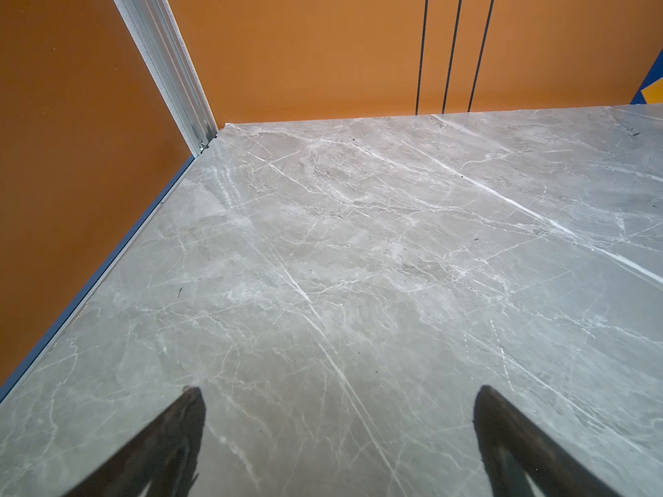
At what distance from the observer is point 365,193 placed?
284 mm

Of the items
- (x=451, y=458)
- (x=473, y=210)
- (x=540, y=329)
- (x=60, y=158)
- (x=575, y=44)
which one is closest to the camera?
(x=451, y=458)

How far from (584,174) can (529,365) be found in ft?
0.686

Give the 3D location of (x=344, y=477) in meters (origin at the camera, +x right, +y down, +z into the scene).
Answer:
(0.007, 0.108, 0.141)

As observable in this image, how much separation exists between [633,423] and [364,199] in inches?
8.88

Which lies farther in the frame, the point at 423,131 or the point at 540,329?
the point at 423,131

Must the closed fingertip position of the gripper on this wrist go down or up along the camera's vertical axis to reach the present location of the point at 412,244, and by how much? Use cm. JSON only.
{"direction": "up", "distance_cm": 5.2}

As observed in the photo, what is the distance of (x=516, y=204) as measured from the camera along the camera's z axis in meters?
0.245

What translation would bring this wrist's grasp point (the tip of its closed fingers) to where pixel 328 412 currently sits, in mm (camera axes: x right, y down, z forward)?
(-4, 38, 66)

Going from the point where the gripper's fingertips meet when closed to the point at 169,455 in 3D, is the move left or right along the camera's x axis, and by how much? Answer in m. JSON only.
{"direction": "left", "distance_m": 0.045}

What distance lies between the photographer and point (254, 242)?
0.258 meters

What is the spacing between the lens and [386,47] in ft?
1.158

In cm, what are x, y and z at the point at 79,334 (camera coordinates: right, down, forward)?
(-19.0, 6.0, 21.9)

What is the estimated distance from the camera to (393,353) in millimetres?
177

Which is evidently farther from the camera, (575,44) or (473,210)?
(575,44)

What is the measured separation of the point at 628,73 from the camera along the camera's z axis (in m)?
0.331

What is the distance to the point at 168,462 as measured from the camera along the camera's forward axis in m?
0.076

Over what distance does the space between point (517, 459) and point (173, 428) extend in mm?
93

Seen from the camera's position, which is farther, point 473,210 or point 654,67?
point 654,67

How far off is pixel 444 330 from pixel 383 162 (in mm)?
194

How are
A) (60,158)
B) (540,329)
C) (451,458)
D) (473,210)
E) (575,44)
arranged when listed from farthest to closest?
(575,44), (60,158), (473,210), (540,329), (451,458)

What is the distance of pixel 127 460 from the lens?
0.211ft

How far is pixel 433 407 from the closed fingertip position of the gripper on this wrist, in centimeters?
8.8

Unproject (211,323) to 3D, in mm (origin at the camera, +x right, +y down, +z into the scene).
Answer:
(-88, 51, 209)

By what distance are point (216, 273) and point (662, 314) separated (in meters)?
0.314

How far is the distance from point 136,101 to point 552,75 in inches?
20.87

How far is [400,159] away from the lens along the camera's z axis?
314 millimetres
